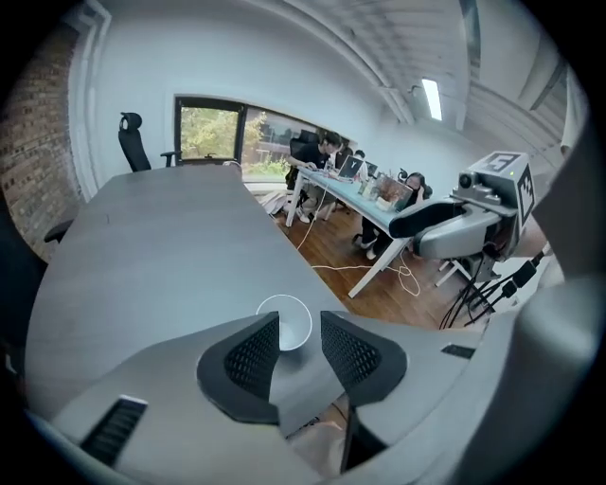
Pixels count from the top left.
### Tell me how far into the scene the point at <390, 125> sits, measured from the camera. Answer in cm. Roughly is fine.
274

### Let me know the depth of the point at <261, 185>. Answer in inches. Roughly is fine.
89

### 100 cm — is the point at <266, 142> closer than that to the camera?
No.

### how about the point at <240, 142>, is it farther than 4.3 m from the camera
No.

